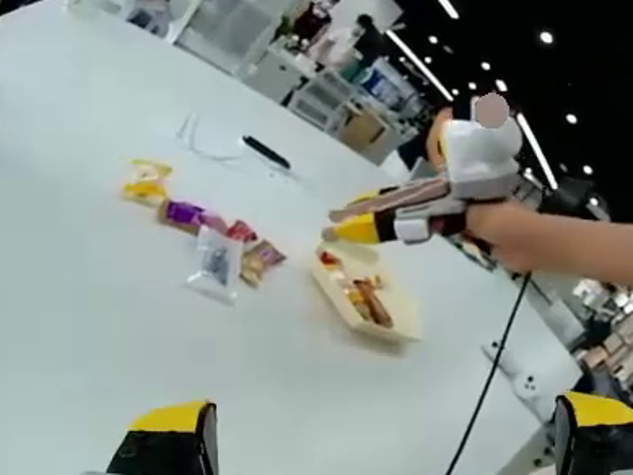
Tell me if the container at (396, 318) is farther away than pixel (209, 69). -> Nope.
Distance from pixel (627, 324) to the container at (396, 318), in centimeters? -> 606.5cm.
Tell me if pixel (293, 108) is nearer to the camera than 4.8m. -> Yep.
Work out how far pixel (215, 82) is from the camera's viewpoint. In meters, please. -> 0.872m.
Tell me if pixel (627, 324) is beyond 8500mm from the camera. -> Nope.
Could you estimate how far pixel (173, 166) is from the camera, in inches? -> 17.8in.
